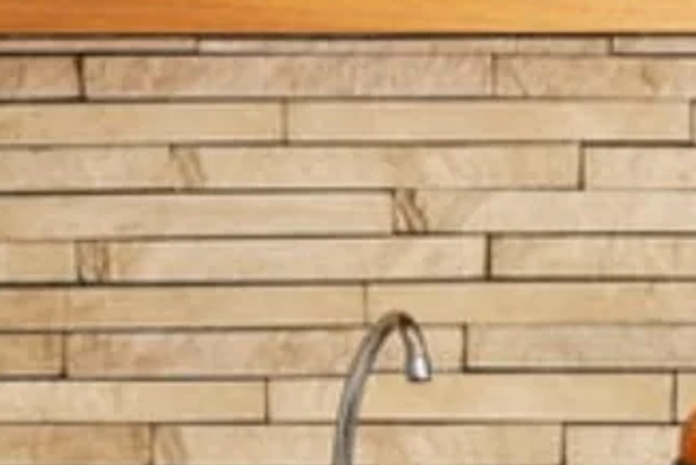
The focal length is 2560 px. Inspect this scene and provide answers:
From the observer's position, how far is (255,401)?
2.75 meters

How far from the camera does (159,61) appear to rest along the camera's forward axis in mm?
2737

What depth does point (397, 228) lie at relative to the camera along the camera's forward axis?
274 centimetres

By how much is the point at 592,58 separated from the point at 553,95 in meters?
0.06

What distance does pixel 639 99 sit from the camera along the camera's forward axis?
2.73 meters

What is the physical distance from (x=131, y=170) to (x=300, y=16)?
1.16 feet

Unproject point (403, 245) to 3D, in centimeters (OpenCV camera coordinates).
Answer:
(6, 1, 274)

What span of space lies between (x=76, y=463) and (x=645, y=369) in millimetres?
619

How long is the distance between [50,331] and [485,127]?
0.51m

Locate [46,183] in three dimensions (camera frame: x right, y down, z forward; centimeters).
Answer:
(-32, -5, 274)

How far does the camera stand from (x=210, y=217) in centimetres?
274

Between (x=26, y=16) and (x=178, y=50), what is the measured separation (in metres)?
0.27

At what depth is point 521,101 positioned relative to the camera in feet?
8.96

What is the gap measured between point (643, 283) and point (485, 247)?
17cm

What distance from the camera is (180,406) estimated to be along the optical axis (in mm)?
2752

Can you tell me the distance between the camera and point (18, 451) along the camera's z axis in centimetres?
275

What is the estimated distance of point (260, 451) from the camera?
275 centimetres

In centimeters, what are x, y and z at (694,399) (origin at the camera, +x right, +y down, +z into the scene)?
(37, 18, 276)
